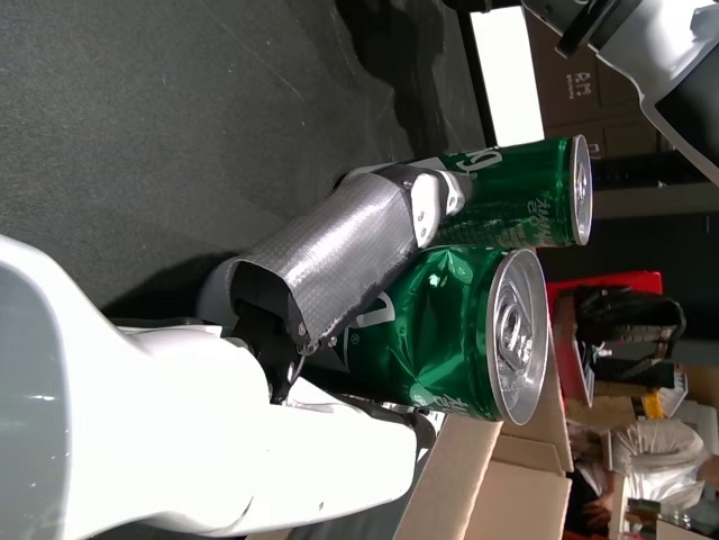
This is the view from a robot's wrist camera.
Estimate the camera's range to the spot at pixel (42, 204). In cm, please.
14.5 centimeters
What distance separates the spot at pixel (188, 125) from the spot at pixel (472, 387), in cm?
15.6 centimeters
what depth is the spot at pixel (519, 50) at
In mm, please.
546 millimeters
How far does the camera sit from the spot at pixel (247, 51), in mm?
215 millimeters
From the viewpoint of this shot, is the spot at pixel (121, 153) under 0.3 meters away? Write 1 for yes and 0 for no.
1
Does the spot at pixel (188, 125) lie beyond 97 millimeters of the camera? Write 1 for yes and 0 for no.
1
